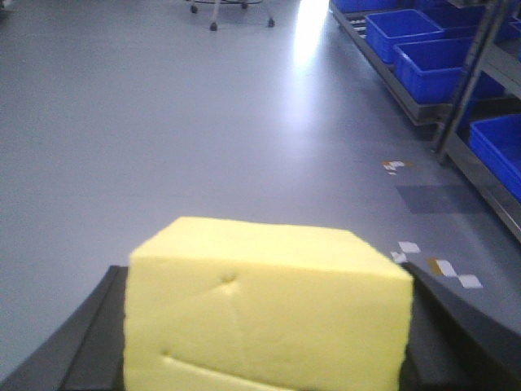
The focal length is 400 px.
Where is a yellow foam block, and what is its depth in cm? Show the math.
Position in the image: (239, 305)
Opposite edges: (125, 304), (410, 304)
Size in the image = 410 - 125 = 285 px
Physical size ~ 5.5 cm
Depth = focal length * physical size / size in the image = 400 * 5.5 / 285 = 7.7 cm
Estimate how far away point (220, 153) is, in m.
1.836
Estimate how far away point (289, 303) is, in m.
0.078
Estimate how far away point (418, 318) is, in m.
0.097
